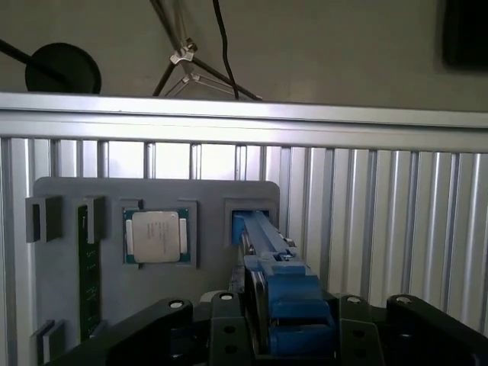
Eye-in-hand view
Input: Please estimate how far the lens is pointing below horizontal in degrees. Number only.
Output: 86
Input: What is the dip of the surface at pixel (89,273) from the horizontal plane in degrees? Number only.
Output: 74
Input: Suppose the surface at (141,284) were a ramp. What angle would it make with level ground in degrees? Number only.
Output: 2
